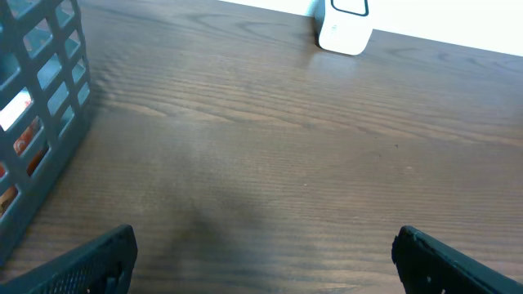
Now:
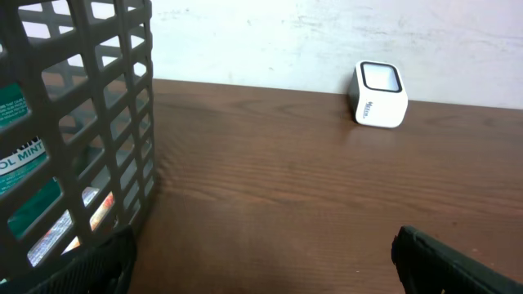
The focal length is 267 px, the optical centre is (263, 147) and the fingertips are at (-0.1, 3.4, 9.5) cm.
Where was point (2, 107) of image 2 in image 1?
out of view
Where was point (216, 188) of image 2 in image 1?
[166, 104]
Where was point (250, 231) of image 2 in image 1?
[201, 147]
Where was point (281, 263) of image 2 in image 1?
[232, 176]
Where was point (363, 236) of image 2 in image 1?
[313, 154]
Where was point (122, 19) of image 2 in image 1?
out of view
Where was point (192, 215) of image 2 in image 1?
[139, 130]
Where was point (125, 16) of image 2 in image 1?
out of view
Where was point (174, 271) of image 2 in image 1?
[120, 183]
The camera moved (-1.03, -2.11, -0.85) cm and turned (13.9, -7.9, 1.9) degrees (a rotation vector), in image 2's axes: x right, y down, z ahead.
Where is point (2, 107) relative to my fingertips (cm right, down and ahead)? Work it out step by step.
In image 1: out of view, so can't triangulate
Estimated depth ≈ 14.5 cm
Right of the camera ≈ -14.4 cm
Down from the camera ≈ -2.2 cm
Offset = (right, down, depth) - fingertips = (-14.4, -2.2, 14.5) - (-0.1, 3.4, 9.5) = (-14.3, -5.6, 5.0) cm
If I closed now, would that point be between the fingertips? no
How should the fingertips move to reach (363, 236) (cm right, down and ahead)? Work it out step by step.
In image 1: (313, 154)
Lens distortion: small, but there's too little parallax to triangulate reliably
Estimated depth ≈ 28.8 cm
Right of the camera ≈ 10.9 cm
Down from the camera ≈ 9.7 cm
Offset = (right, down, depth) - fingertips = (10.9, 9.7, 28.8) - (-0.1, 3.4, 9.5) = (11.0, 6.3, 19.3) cm
If I closed now, would that point be between the fingertips? no
